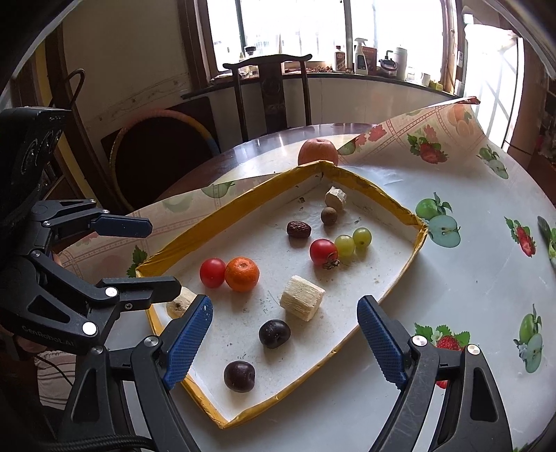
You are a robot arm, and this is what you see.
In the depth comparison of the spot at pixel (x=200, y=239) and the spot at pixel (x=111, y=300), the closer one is the spot at pixel (x=111, y=300).
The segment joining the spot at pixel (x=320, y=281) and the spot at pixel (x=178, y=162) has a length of 50.9 inches.
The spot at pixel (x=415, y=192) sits 11.7 inches from the camera.
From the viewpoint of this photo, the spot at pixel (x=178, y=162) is 46.2 inches away.
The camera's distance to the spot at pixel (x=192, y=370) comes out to 6.3 inches.
